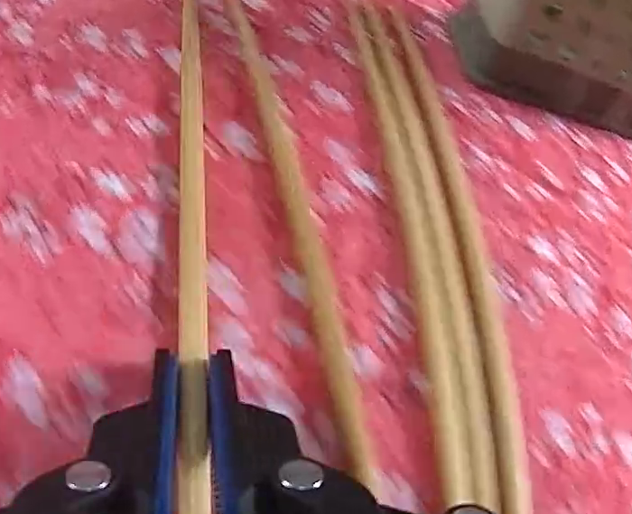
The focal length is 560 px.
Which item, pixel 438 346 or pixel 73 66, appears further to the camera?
pixel 73 66

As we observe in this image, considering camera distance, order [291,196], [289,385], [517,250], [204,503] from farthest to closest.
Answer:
[517,250] → [291,196] → [289,385] → [204,503]

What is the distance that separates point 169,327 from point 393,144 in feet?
0.315

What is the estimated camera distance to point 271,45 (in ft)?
0.654

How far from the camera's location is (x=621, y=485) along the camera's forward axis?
0.472ft

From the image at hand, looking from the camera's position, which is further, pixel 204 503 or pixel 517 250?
pixel 517 250

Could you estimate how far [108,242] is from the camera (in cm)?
13.7

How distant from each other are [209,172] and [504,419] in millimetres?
109

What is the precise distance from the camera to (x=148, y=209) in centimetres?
14.6

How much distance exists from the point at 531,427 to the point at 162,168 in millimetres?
130

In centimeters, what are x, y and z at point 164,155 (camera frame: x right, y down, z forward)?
(-4.4, -3.0, 15.7)

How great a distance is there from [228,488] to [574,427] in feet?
0.395

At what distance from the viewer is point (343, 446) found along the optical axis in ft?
0.417

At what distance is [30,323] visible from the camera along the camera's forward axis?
0.119 meters

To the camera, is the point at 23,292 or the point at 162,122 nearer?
the point at 23,292

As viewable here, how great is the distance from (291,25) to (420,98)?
59 millimetres

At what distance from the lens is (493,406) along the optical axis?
14.2 cm

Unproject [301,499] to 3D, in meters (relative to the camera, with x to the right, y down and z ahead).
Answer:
(-0.001, 0.032, 0.070)

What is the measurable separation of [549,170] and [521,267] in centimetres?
5.6

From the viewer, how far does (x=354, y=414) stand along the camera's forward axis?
0.424 ft

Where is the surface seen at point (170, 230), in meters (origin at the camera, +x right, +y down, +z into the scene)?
(-0.039, -0.007, 0.144)

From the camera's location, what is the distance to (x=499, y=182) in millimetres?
194

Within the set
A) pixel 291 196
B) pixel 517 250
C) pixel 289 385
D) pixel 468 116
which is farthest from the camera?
pixel 468 116
